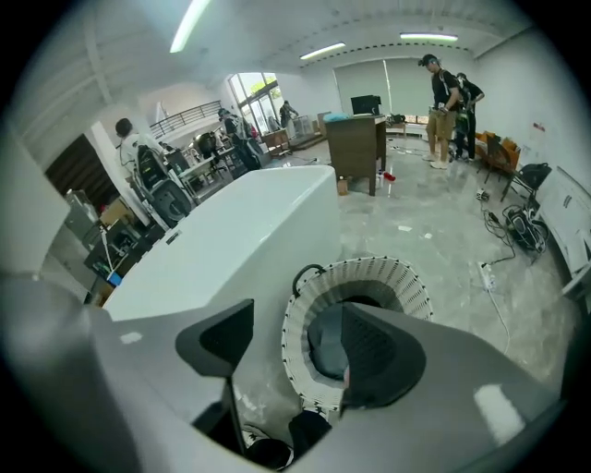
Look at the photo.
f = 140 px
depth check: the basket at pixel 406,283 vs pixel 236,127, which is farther pixel 236,127
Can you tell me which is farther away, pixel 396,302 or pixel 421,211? pixel 421,211
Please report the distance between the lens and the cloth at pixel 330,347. 35.5 cm
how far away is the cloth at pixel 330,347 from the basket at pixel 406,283 30.9 cm
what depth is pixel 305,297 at 40.6 cm
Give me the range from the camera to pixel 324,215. 57.3 cm
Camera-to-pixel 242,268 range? 30.6 cm
